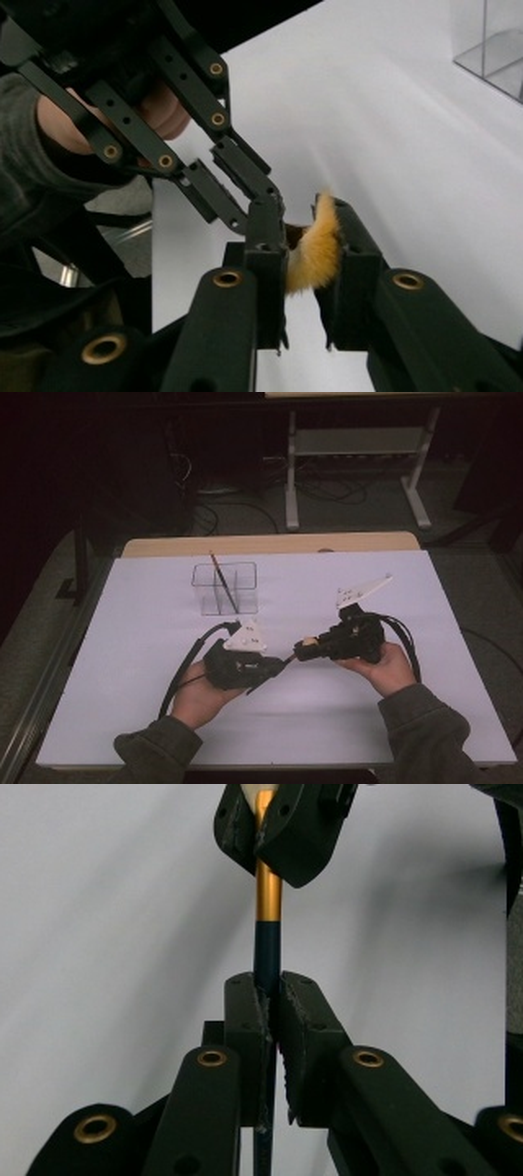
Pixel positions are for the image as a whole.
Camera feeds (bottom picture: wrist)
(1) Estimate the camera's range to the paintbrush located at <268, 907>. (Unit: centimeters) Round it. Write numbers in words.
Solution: Nine centimetres
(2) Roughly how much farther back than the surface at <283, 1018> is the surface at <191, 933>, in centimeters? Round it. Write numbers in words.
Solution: Fifteen centimetres
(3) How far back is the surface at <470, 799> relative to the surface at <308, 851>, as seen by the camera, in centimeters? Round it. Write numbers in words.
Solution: Twenty-five centimetres
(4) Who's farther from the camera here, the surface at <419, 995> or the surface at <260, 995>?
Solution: The surface at <419, 995>
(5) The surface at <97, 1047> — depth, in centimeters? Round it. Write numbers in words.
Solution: Twenty centimetres
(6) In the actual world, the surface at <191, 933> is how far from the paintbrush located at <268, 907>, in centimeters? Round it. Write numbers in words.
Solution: Sixteen centimetres
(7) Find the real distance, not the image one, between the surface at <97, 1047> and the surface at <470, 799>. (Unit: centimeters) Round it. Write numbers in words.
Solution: Thirty-seven centimetres
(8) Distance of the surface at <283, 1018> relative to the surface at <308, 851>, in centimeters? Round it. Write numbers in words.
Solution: Four centimetres
